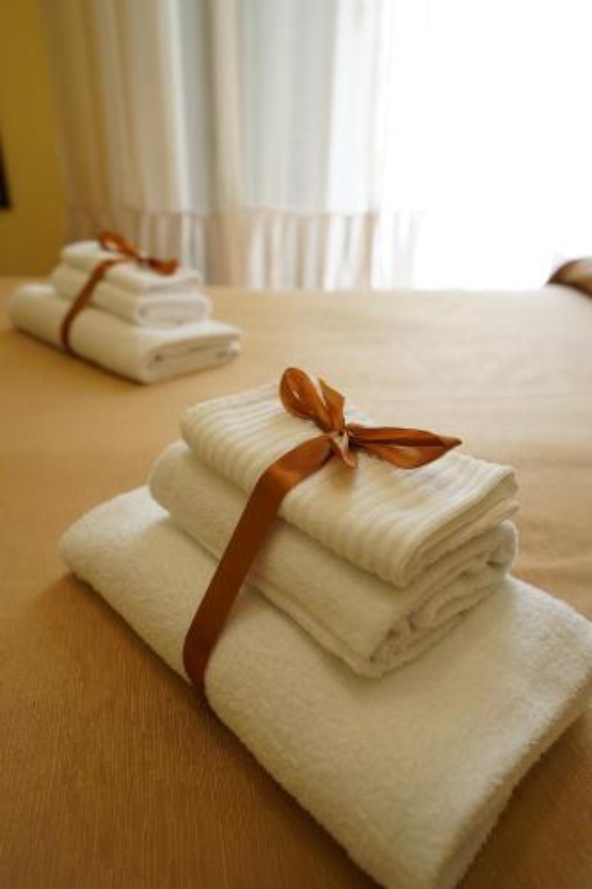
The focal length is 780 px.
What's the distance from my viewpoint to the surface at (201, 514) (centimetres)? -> About 54.1 cm.
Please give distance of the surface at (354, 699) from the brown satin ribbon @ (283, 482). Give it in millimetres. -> About 135 mm.
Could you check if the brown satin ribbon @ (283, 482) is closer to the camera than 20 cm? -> No.
